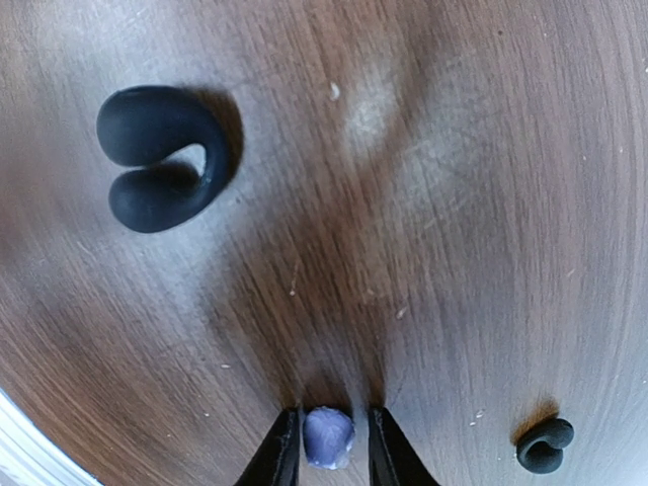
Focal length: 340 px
In this photo, of the surface at (x=324, y=400) and the surface at (x=275, y=211), the one closer to the camera is the surface at (x=275, y=211).
The surface at (x=220, y=242) and the surface at (x=390, y=372) are 5.3 centimetres apart.
The estimated distance from the surface at (x=51, y=211) to the surface at (x=275, y=211) is 5.4 centimetres.
In terms of distance to the camera, between the surface at (x=175, y=42) and the surface at (x=337, y=299) the larger belongs to the surface at (x=337, y=299).
